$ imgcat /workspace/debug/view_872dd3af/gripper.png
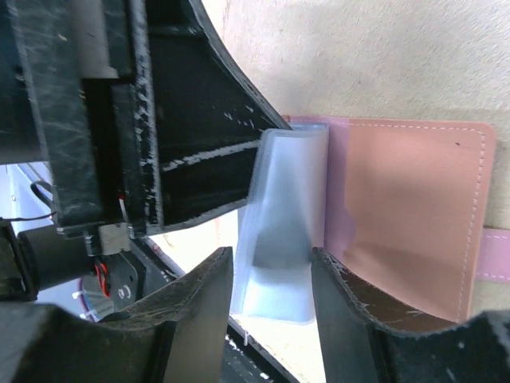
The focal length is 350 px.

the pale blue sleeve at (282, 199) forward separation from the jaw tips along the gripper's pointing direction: 0.5 inches.
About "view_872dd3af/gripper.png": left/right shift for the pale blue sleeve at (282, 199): Right 0.2 inches.
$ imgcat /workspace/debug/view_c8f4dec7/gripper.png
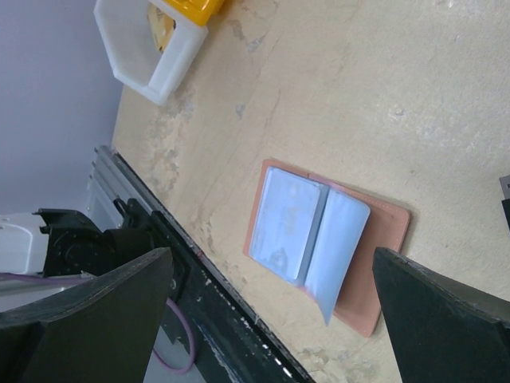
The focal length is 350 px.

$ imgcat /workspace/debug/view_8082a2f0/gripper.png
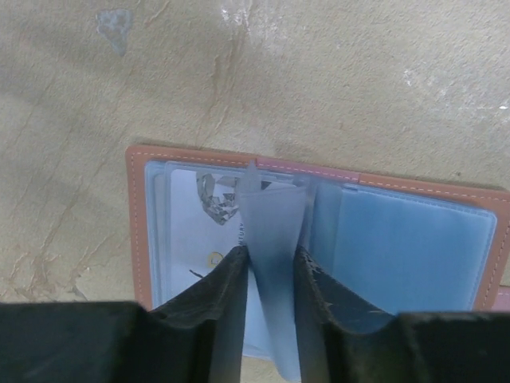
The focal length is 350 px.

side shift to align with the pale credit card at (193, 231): Left 1.4 inches.
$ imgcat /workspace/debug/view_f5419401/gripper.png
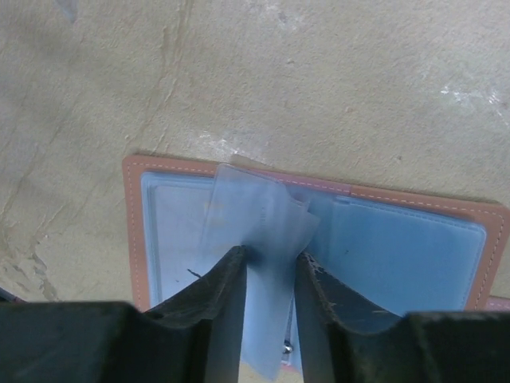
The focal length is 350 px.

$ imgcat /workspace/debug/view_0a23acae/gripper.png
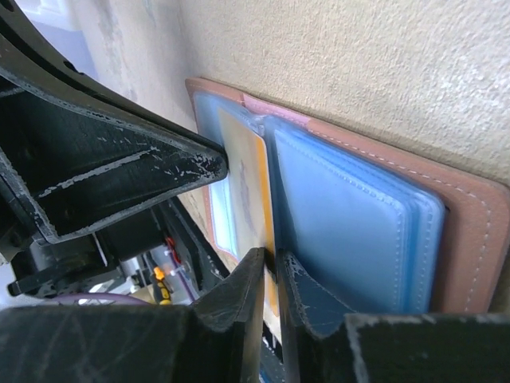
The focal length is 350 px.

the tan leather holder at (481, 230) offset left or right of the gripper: Right 1.7 inches.
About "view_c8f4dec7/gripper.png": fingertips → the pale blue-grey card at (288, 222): 6.7 inches.
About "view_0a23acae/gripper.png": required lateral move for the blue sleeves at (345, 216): Right.
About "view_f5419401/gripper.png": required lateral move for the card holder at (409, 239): Right.
